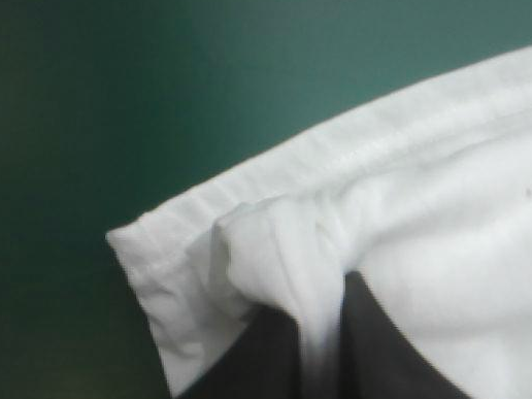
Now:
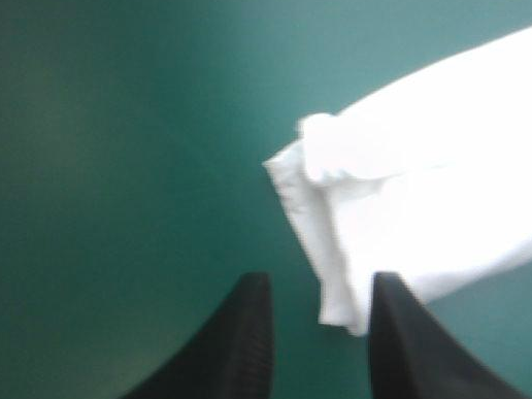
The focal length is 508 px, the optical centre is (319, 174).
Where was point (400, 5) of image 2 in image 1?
out of view
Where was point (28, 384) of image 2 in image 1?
out of view
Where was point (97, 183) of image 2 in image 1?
out of view
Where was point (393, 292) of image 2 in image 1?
on the gripper
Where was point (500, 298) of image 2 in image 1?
out of view
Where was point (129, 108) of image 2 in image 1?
out of view
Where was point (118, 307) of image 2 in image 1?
out of view
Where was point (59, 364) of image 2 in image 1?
out of view
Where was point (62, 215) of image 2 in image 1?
out of view
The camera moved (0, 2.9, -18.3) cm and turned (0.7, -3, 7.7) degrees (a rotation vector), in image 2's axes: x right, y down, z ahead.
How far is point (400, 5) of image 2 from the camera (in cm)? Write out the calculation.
Same point in image 1: out of view, so can't triangulate
Depth ≈ 34.6 cm
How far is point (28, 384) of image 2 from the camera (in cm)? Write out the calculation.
Same point in image 1: out of view, so can't triangulate
Depth ≈ 32.9 cm
